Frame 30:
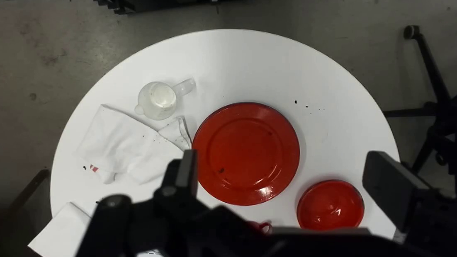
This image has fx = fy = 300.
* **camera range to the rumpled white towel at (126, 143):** 74.6 centimeters
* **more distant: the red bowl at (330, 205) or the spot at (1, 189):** The spot at (1, 189)
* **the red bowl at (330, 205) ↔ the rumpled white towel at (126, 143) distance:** 53.1 centimeters
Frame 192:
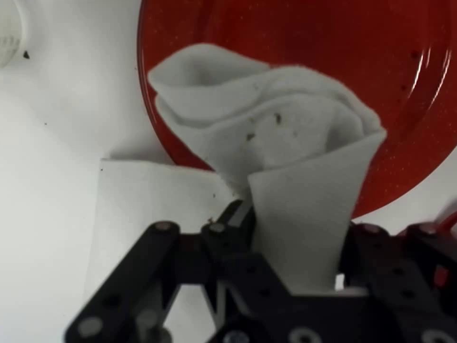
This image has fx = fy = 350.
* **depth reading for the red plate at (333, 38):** 25.2 centimeters
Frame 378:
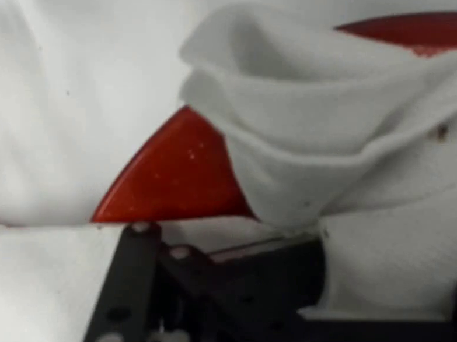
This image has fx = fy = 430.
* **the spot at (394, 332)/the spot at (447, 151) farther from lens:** The spot at (447, 151)
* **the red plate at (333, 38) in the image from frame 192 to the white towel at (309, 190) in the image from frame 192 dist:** 16.8 centimeters
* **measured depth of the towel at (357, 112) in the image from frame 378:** 11.7 centimeters
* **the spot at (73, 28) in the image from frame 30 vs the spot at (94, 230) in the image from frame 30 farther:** The spot at (73, 28) in the image from frame 30
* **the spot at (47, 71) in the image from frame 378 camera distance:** 18.3 centimeters
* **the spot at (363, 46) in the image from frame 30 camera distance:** 144.3 centimeters
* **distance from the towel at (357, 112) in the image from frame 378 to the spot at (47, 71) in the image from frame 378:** 13.3 centimeters
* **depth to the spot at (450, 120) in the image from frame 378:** 11.4 centimeters
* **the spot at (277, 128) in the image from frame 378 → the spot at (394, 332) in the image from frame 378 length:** 6.1 centimeters
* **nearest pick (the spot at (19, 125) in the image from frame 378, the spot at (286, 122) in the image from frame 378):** The spot at (286, 122) in the image from frame 378
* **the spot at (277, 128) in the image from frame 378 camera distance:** 12.2 centimeters
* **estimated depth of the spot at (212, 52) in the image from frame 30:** 69.6 centimeters
